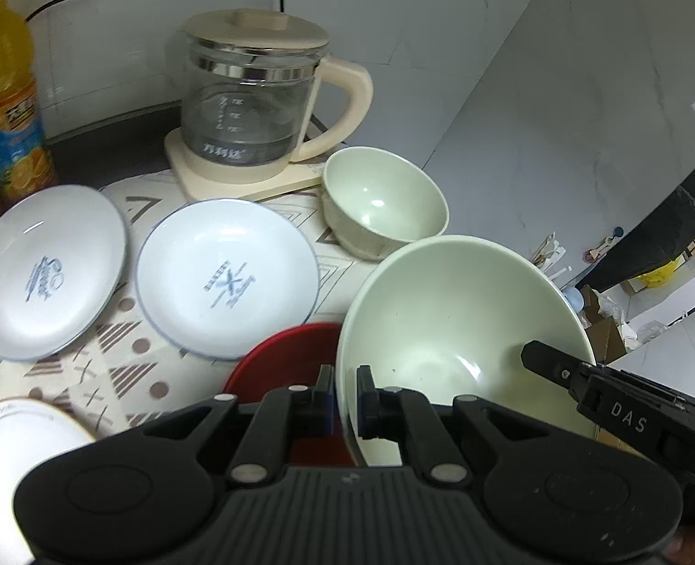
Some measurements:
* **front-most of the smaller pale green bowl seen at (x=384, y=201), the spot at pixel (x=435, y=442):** the spot at pixel (x=435, y=442)
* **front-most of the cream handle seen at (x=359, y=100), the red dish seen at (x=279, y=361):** the red dish
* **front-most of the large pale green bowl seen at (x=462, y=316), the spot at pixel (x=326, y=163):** the large pale green bowl seen at (x=462, y=316)
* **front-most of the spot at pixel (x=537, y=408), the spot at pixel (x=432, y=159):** the spot at pixel (x=537, y=408)
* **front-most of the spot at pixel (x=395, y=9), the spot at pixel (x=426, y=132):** the spot at pixel (x=395, y=9)
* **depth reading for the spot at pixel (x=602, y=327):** 93.2 cm
